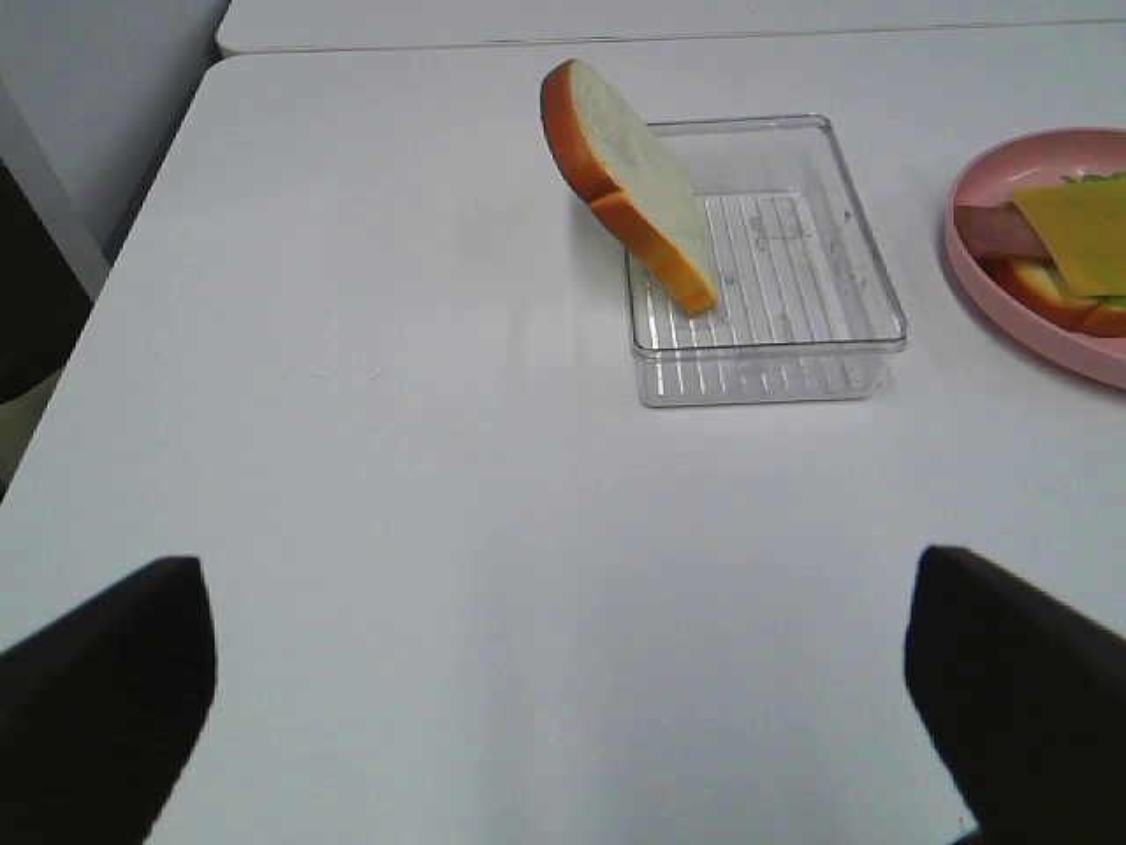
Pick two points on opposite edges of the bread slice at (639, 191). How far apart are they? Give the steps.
Physical size: about 15.2 cm
Endpoints: (543, 80), (717, 281)
Apparent size = sqrt((717 - 543)^2 + (281 - 80)^2) = 266 px
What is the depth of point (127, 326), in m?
0.508
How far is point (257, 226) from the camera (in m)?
0.563
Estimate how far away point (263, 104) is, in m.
0.655
